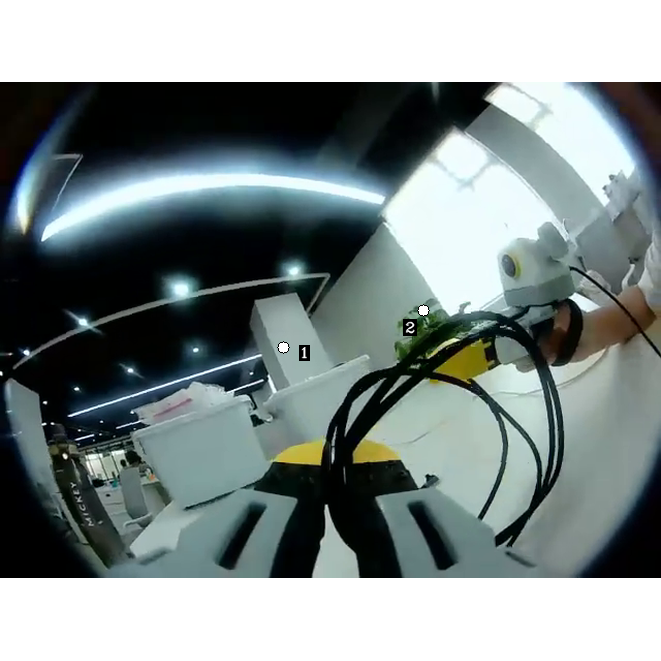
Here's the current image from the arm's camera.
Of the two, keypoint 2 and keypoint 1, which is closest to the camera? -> Keypoint 2
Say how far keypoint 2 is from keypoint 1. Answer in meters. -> 2.40 m
